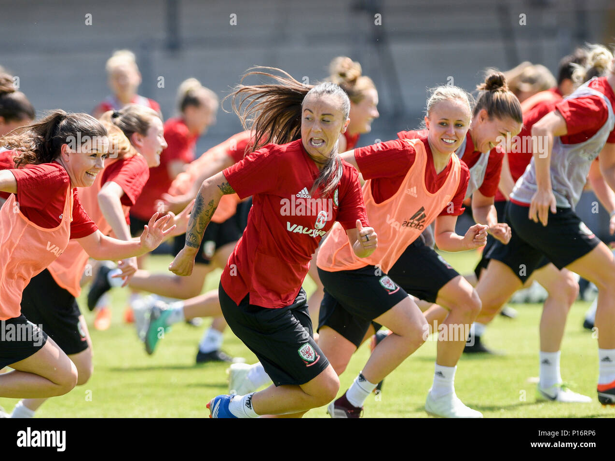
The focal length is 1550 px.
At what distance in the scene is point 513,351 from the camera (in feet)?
46.8

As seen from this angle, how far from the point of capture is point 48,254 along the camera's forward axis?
756cm

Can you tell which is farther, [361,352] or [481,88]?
[361,352]

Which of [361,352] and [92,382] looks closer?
[92,382]

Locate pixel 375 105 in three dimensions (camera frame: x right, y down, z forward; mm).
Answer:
(496, -919, 11399)

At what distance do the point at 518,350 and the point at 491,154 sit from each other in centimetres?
515

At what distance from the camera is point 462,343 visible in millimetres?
9040

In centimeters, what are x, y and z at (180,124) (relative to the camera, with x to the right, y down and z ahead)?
(-148, -124, 1816)

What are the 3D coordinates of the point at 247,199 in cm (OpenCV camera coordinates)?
(-54, -27, 1392)

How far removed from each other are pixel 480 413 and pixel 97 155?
2829 mm

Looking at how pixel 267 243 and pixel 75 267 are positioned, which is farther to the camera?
pixel 75 267

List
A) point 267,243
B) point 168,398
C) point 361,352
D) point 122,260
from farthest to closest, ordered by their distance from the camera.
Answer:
1. point 361,352
2. point 168,398
3. point 122,260
4. point 267,243

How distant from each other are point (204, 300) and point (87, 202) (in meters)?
3.21

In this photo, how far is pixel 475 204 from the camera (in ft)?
32.2

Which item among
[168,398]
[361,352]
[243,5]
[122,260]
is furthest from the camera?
[243,5]

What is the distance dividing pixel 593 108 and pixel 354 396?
226 centimetres

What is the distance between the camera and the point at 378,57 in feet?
129

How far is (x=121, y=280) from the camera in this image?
45.0 feet

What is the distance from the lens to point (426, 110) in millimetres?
8743

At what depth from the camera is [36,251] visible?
746 cm

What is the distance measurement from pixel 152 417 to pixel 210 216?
252cm

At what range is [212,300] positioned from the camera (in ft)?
41.0

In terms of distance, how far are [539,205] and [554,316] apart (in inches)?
62.3
